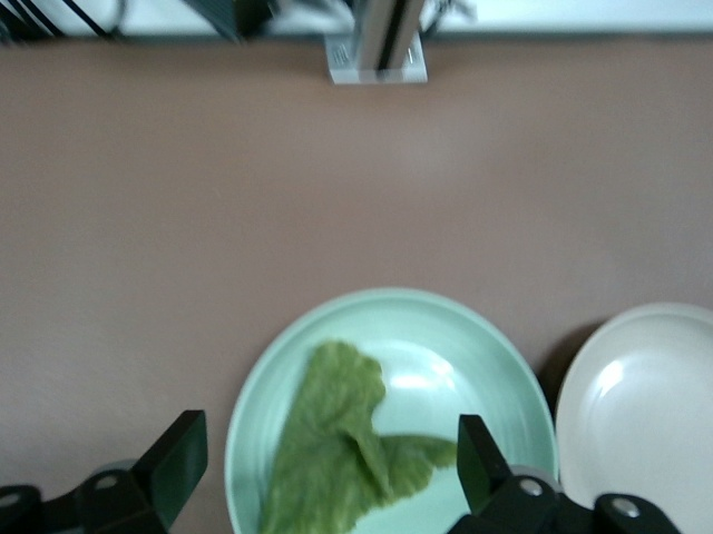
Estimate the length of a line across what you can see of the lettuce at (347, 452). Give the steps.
True span ≈ 9.1 cm
Edges: (282, 430), (430, 480)
Span in the image = √((430 - 282)² + (480 - 430)²) = 156 px
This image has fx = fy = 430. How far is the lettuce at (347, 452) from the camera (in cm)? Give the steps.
Depth = focal length × true span / span in the image = 430 × 9.1 / 156 = 25.1 cm
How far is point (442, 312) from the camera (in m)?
0.28
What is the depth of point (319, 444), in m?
0.25
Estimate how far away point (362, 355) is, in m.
0.27
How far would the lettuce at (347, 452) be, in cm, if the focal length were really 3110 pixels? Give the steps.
Depth = focal length × true span / span in the image = 3110 × 9.1 / 156 = 181.4 cm
